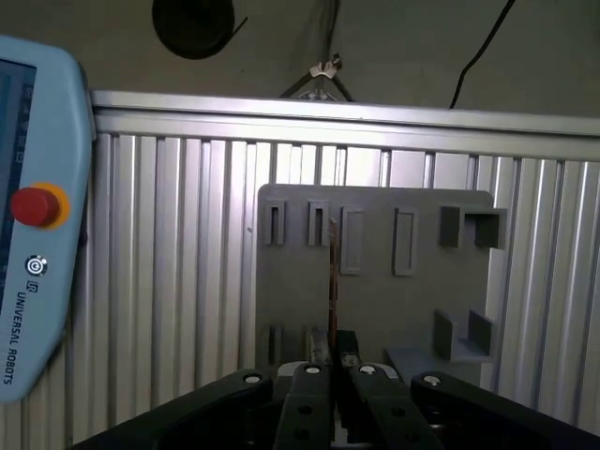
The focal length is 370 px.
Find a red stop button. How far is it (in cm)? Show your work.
Position in the image: (34, 205)
Edge pixels: (35, 187), (35, 226)
Size in pixels = 226 - 187 = 39 px
Actual size ≈ 2.9 cm
Distance = focal length * actual size / size in pixels = 370 * 2.9 / 39 = 27.5 cm
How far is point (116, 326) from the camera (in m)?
0.333
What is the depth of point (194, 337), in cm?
33.4
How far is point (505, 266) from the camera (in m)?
0.337
